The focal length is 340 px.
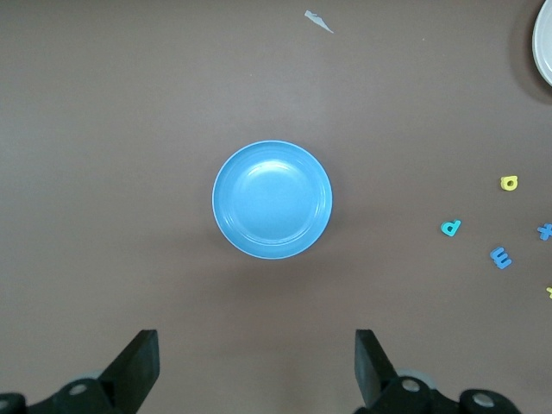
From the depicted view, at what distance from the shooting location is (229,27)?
52.7cm

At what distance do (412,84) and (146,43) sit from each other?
436 mm

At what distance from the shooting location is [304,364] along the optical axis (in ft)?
2.046

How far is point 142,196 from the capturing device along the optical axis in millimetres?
567

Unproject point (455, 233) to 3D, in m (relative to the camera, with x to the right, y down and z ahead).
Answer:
(0.314, 0.040, 0.589)

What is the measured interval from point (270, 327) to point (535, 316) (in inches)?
19.44

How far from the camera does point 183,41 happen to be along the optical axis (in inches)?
20.84

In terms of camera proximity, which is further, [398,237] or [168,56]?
[398,237]

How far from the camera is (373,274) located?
598 millimetres

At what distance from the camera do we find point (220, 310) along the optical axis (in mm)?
603

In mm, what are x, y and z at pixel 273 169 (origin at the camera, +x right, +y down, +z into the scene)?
(-8, -69, 559)

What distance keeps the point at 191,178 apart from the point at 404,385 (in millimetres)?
508

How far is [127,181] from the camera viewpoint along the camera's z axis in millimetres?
563

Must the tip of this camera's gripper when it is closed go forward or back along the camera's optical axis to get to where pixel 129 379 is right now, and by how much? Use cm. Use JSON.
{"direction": "back", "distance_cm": 4.3}

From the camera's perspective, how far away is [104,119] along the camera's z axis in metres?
0.546

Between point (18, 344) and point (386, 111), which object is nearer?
point (386, 111)

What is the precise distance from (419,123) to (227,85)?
1.066 feet

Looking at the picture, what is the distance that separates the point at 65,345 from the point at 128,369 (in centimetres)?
62.5

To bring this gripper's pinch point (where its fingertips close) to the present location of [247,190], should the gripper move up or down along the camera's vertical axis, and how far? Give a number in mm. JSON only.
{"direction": "up", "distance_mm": 97}

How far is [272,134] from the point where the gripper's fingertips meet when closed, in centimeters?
43.4

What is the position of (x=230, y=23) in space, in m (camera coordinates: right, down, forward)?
(-0.076, -0.297, 0.526)

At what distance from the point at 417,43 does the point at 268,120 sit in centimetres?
27.1

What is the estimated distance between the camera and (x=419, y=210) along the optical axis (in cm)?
58.1

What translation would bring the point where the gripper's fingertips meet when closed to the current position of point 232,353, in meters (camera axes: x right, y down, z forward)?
(-0.075, 0.202, 0.453)

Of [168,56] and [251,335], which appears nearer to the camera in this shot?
[168,56]
